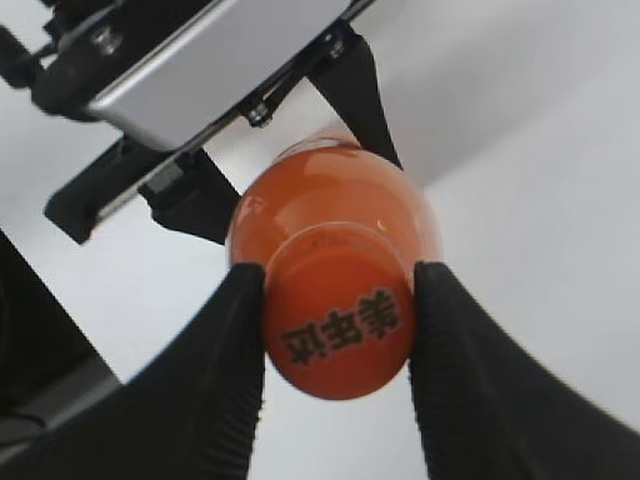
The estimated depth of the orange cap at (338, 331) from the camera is 11.2cm.
